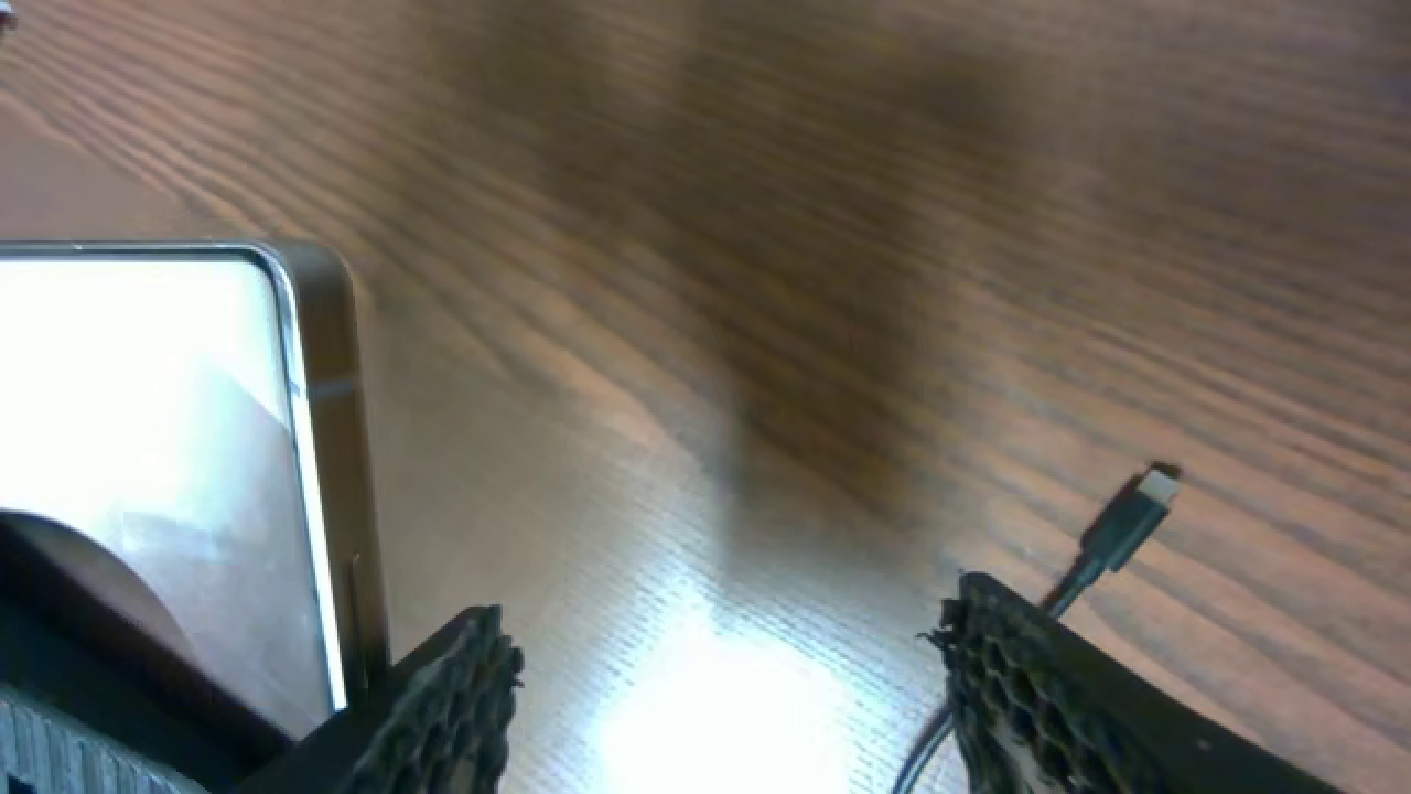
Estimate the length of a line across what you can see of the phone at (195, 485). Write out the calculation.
True span ≈ 4.8 cm
Edge pixels: (195, 243), (195, 664)
Span in the image = 664 - 243 = 421 px
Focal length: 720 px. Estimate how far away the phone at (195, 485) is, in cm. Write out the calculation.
Depth = focal length × true span / span in the image = 720 × 4.8 / 421 = 8.2 cm
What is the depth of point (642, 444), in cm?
25.3
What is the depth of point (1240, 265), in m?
0.190
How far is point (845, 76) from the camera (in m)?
0.229
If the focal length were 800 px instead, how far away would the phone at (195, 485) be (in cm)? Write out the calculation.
Depth = focal length × true span / span in the image = 800 × 4.8 / 421 = 9.1 cm
